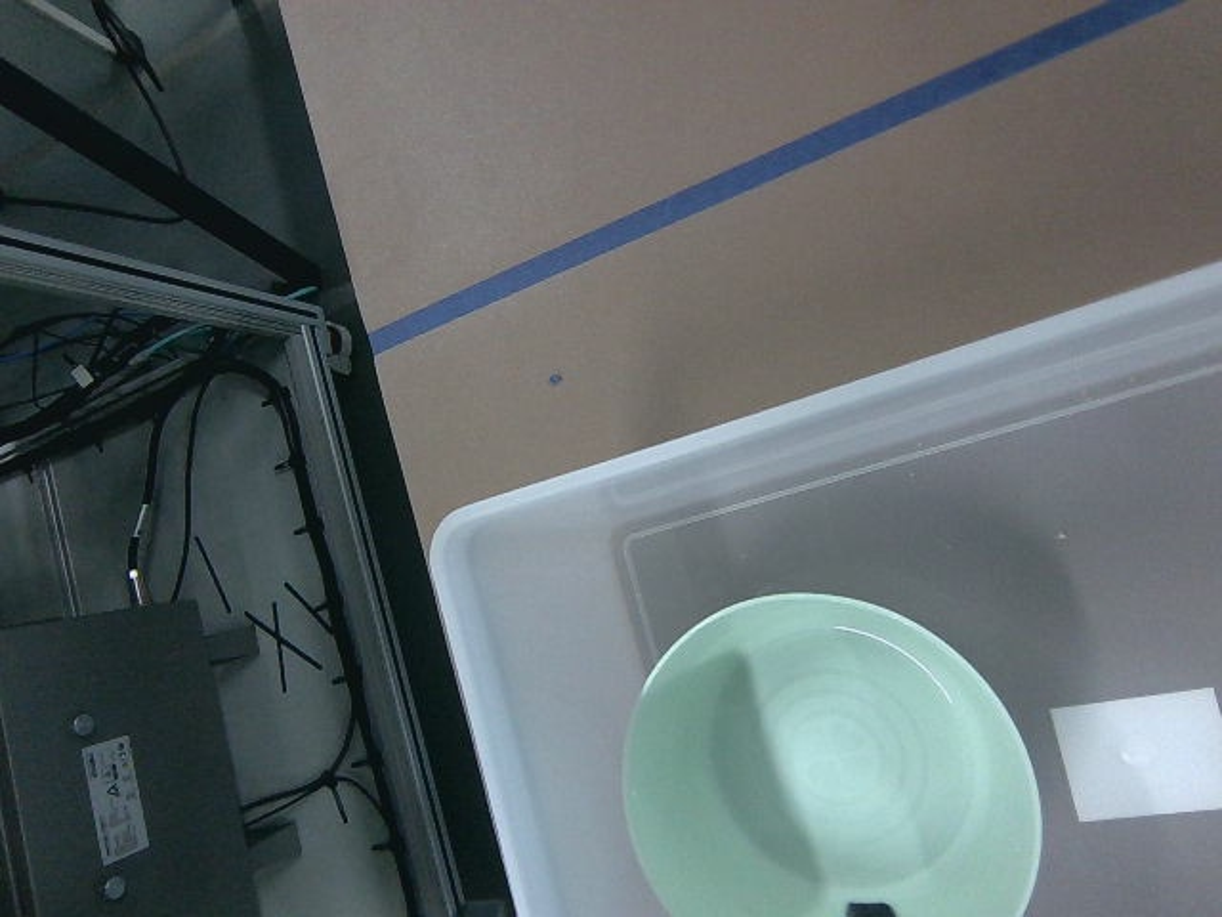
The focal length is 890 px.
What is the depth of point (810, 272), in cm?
30.8
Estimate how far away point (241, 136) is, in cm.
149.9
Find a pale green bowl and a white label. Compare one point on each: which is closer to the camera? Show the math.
Pale green bowl: at (831, 767), depth ≈ 30.1 cm
White label: at (1137, 751), depth ≈ 26.7 cm
Compare the depths: 26.7 < 30.1
Closer to the camera: white label
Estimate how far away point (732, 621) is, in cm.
27.8
